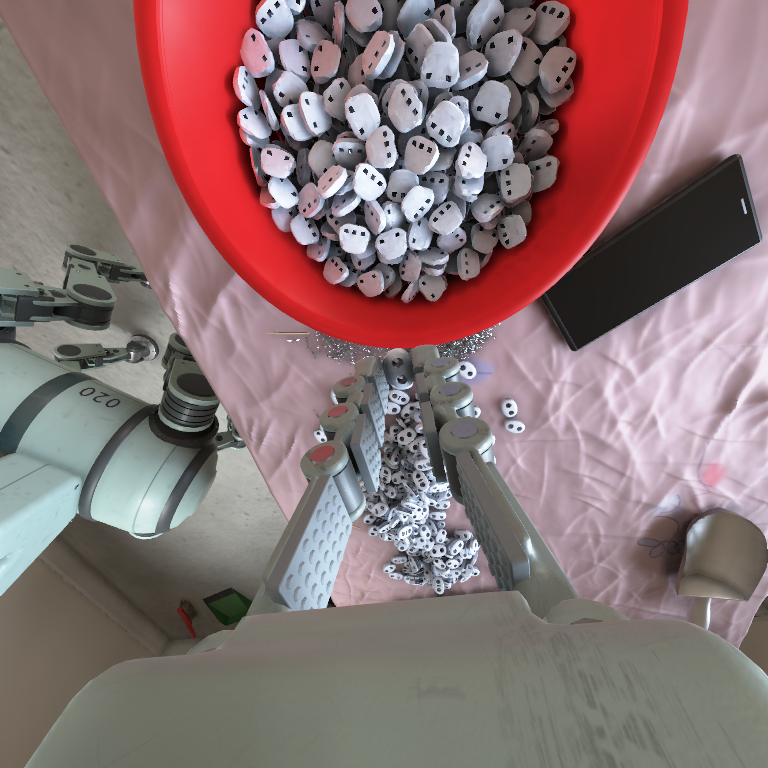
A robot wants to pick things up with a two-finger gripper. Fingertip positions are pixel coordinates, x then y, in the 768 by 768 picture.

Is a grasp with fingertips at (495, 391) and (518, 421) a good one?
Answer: No

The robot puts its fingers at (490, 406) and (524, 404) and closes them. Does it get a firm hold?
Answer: Yes

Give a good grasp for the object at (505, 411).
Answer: [[489, 406], [526, 404]]

